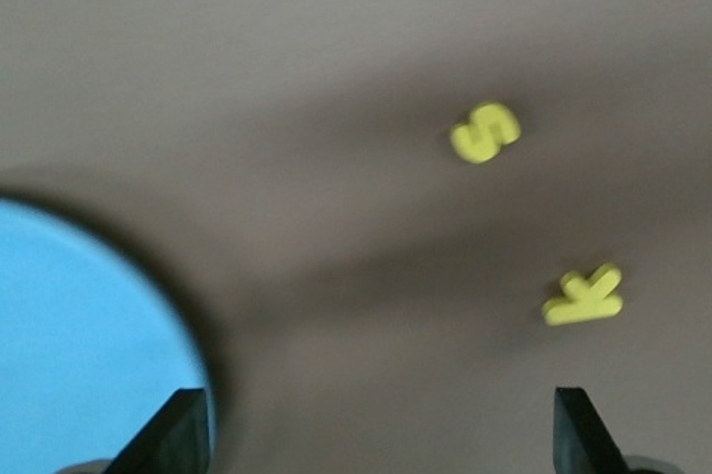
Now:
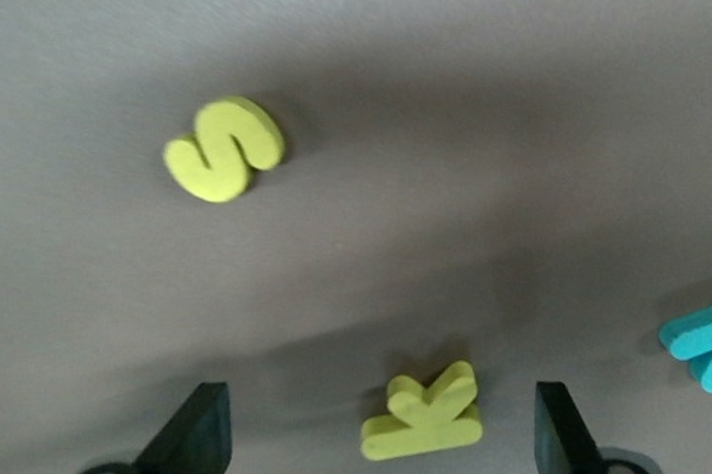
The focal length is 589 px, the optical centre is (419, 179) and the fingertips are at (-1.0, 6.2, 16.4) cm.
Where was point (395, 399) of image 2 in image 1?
[567, 285]
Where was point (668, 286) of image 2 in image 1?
out of view
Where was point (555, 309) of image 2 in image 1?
[667, 230]
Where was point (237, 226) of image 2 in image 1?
[487, 178]
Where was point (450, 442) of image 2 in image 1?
[601, 314]
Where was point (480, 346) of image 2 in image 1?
[621, 252]
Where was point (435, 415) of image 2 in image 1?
[592, 295]
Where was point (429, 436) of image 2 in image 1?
[588, 309]
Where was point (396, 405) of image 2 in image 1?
[567, 288]
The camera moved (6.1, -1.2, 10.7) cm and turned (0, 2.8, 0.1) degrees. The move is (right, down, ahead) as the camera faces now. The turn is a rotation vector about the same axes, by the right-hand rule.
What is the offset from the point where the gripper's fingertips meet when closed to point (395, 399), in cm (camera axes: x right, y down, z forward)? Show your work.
Same point in image 1: (567, 285)
Lens distortion: small
With the camera's turn undone = (567, 285) rotated by (0, -2.8, -0.1) degrees = (537, 284)
Parallax in x = 537 - 395 = 142 px
Pixels from centre = 537 - 419 = 118 px
Depth = (focal length · move right - pixels from centre · move ahead) / parallax = (589 · 6.1 - 118 · 10.7) / 142 = (3592.9 - 1262.6) / 142 = 2330.3 / 142 = 16.4 cm
Right of the camera = (x - centre x) · depth / focal length = (395 - 419) · 16.4 / 589 = -0.7 cm
Down from the camera = (y - centre y) · depth / focal length = (399 - 179) · 16.4 / 589 = 6.1 cm
Offset = (right, down, depth) - fingertips = (-0.7, 6.1, 16.4) - (-1.0, 6.2, 16.4) = (0.3, -0.1, 0.0) cm
Between the fingers? yes
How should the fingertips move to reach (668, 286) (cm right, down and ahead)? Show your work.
Same point in image 1: out of view, so can't triangulate
Depth ≈ 15.8 cm
Right of the camera = (x - centre x) · depth / focal length = (668 - 419) · 15.8 / 589 = 6.7 cm
Down from the camera = (y - centre y) · depth / focal length = (286 - 179) · 15.8 / 589 = 2.9 cm
Offset = (right, down, depth) - fingertips = (6.7, 2.9, 15.8) - (-1.0, 6.2, 16.4) = (7.7, -3.3, -0.6) cm
Between the fingers? no
